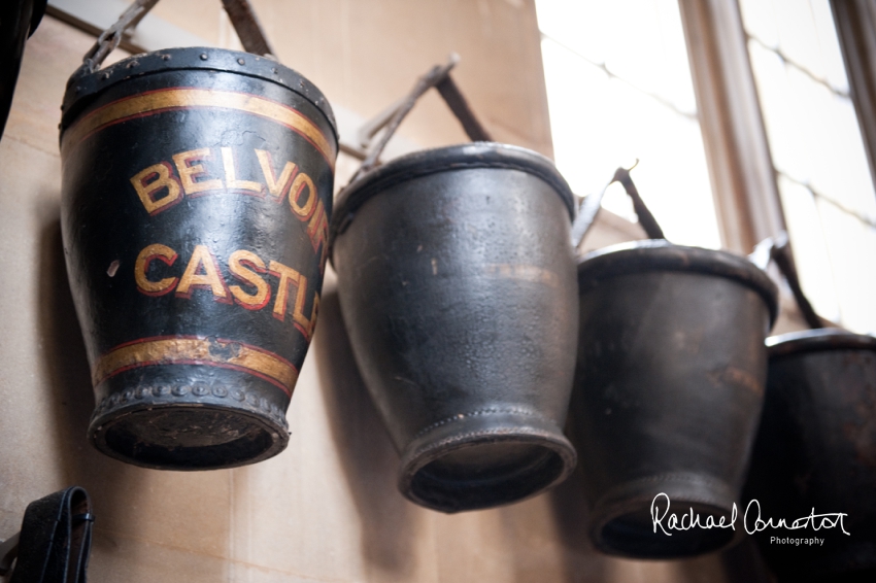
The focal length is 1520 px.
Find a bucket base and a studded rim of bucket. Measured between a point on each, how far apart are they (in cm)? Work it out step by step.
Bucket base: at (188, 418), depth ≈ 121.2 cm
Studded rim of bucket: at (187, 62), depth ≈ 125.3 cm
Difference in the image plane ≈ 29.1 cm
Depth difference = 125.3 − 121.2 = 4.1 cm
Total distance = √(difference in the image plane² + depth difference²) = √(29.1² + 4.1²) = 29.4 cm
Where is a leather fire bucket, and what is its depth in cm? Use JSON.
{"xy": [194, 249], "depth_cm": 119.3}
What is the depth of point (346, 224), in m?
1.478
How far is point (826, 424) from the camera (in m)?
1.728
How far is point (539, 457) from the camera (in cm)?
144.1
